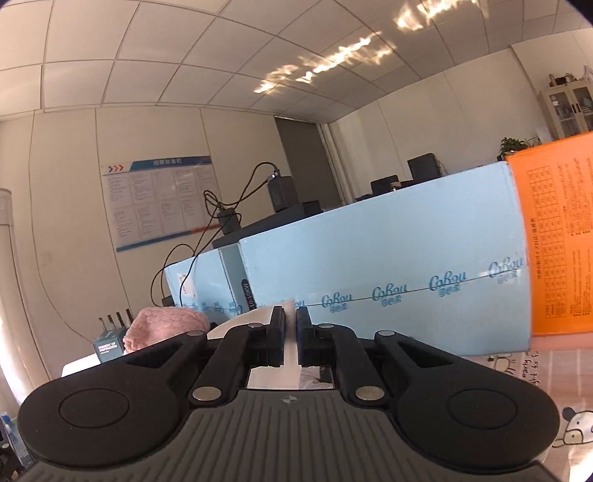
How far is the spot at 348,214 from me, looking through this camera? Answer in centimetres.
around 39.1 centimetres
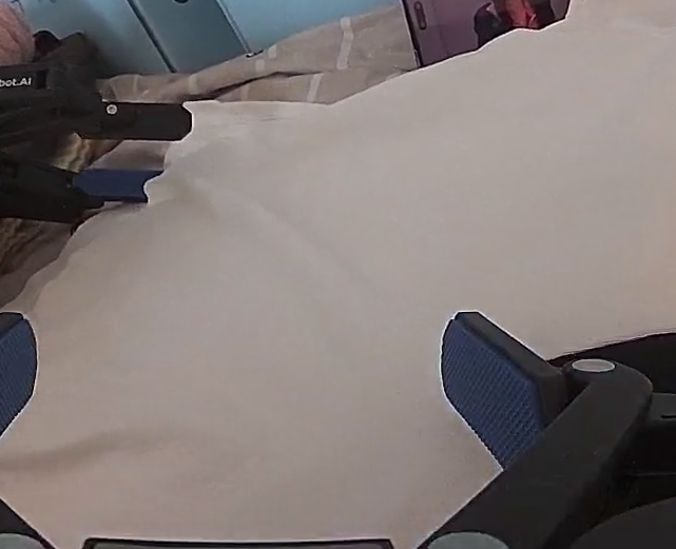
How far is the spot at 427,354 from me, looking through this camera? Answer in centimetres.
around 21.0 centimetres
